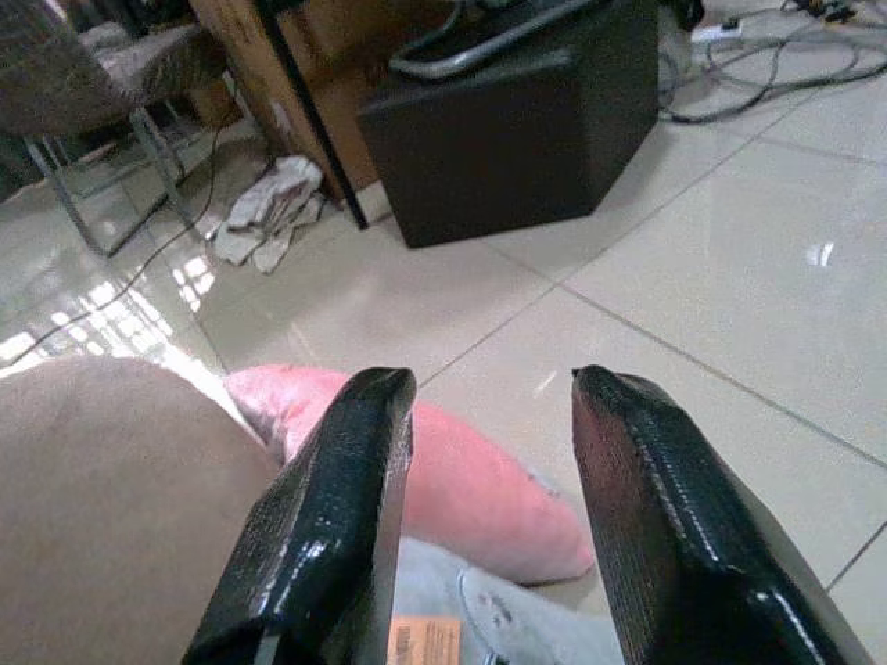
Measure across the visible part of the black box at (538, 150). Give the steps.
Physical size ≈ 28.8 cm
Edge pixels: (504, 53), (562, 219)
Size in pixels = √((562 - 504)² + (219 - 53)²) = 176 px
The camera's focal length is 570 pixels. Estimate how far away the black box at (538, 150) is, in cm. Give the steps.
Depth = focal length × physical size / size in pixels = 570 × 28.8 / 176 = 93.3 cm
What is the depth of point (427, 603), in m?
0.291
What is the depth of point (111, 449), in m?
0.404
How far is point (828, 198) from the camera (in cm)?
87.2
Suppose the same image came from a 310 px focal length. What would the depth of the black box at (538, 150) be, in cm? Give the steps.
Depth = focal length × physical size / size in pixels = 310 × 28.8 / 176 = 50.7 cm
